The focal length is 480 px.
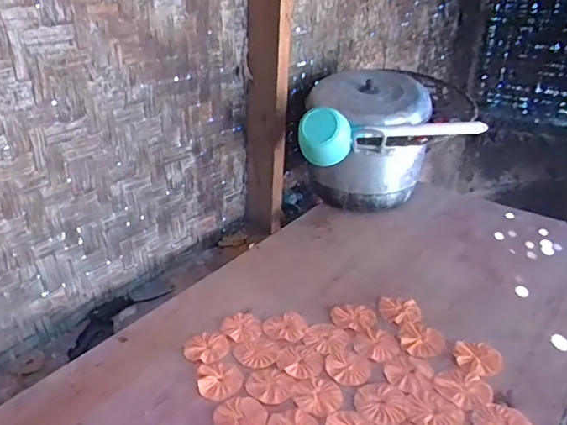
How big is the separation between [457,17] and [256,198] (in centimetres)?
127.7

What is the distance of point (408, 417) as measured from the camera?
0.719 metres

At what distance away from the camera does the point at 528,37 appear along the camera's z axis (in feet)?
6.637

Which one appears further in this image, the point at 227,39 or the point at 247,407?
the point at 227,39

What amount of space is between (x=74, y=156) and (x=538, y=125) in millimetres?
1907

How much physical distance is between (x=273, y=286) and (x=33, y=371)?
19.23 inches

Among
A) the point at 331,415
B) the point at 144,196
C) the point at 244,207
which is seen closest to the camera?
the point at 331,415

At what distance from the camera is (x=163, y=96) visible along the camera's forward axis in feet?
3.279

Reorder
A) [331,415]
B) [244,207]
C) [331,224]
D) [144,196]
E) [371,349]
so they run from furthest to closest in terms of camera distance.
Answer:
[244,207]
[331,224]
[144,196]
[371,349]
[331,415]

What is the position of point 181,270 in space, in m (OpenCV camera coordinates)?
(-0.253, 0.143, 1.180)

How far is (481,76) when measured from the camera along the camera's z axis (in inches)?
85.28

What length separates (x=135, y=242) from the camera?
1.075m

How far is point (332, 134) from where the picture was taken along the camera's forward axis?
1.068 metres

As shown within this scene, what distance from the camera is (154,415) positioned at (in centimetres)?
69.6

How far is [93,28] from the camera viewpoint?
820 mm

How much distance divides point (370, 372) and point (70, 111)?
2.263 feet

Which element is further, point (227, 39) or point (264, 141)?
point (264, 141)

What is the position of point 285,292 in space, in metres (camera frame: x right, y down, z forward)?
(0.002, 0.163, 0.982)

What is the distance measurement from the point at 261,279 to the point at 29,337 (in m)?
0.475

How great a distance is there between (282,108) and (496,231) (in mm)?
577

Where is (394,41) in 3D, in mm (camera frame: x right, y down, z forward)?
(365, -567, 1630)

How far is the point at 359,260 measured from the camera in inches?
41.84

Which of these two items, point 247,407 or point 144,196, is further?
point 144,196
